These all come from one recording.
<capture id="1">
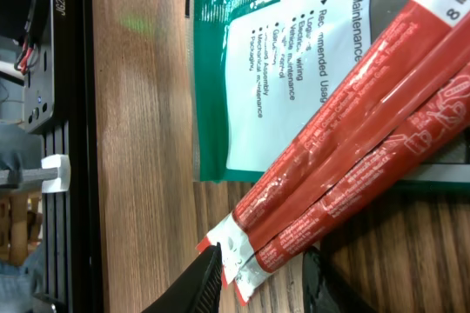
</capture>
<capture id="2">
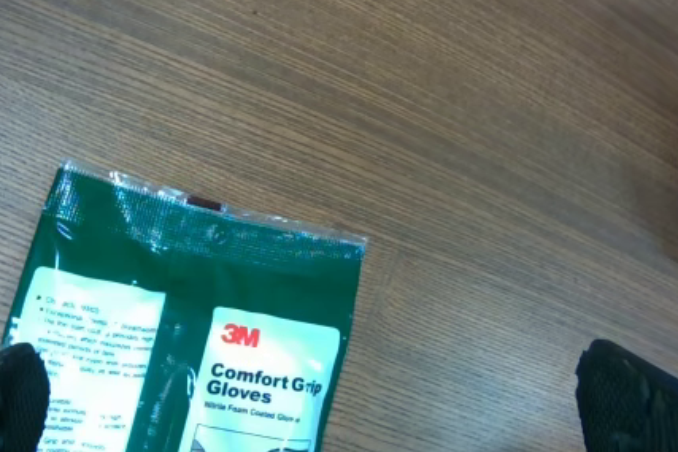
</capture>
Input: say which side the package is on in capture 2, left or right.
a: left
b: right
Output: a
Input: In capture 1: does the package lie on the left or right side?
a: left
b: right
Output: b
